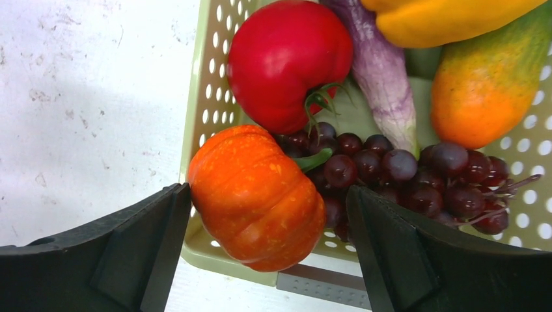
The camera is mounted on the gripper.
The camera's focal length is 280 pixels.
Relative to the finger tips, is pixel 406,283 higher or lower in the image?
lower
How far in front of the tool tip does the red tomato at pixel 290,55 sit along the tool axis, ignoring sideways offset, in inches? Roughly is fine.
2 inches
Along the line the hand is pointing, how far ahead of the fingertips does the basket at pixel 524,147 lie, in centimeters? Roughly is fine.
3 centimeters
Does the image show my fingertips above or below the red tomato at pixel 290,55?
below
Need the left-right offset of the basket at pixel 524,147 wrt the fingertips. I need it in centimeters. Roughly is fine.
16 centimeters to the right
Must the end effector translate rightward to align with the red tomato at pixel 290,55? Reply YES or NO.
YES
